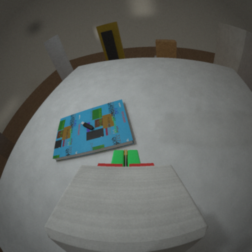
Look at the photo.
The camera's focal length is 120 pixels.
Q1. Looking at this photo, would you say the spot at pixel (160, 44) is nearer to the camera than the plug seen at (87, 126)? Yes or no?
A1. no

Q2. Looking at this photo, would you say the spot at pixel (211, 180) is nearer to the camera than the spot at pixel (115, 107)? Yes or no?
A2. yes

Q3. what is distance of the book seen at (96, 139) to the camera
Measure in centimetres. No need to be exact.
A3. about 30 centimeters

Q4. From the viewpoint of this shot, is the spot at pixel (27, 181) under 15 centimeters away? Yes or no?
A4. no

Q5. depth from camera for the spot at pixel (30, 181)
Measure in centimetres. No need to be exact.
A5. about 26 centimeters

